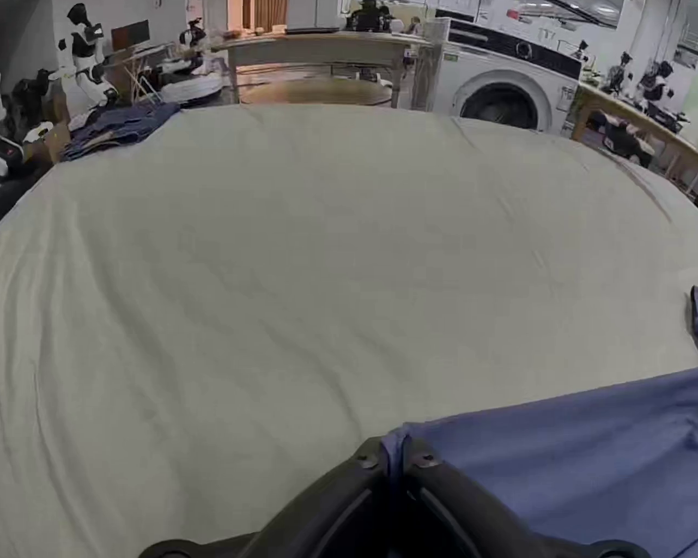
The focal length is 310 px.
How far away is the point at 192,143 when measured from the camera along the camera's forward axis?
0.506 m

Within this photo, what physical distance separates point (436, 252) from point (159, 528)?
324 mm

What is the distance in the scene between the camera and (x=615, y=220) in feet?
1.287

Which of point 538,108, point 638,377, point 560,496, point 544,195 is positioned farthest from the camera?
point 538,108

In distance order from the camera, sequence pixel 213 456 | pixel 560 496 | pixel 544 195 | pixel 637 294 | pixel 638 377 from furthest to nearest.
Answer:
1. pixel 544 195
2. pixel 637 294
3. pixel 638 377
4. pixel 213 456
5. pixel 560 496

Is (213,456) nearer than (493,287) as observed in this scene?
Yes

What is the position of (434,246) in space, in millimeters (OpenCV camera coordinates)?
(86, -34, 308)

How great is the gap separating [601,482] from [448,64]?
1.226m

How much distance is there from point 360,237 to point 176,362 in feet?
0.668

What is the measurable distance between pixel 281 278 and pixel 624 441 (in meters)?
0.291

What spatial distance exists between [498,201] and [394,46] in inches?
39.42

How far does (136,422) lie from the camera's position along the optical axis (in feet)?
0.562

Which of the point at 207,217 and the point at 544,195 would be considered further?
the point at 544,195

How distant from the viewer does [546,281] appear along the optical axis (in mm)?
278

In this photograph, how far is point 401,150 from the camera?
488mm

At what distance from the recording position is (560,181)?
18.44 inches

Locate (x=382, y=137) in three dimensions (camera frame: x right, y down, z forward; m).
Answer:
(0.056, -0.262, 0.531)

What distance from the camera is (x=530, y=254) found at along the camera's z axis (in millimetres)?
309

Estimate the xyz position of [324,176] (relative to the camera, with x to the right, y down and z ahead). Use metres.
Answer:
(-0.035, -0.137, 0.404)

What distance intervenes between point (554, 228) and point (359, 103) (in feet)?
3.618

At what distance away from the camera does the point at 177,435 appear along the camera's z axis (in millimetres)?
169

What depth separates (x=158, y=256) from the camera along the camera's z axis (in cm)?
28.5

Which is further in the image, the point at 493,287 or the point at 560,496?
the point at 493,287
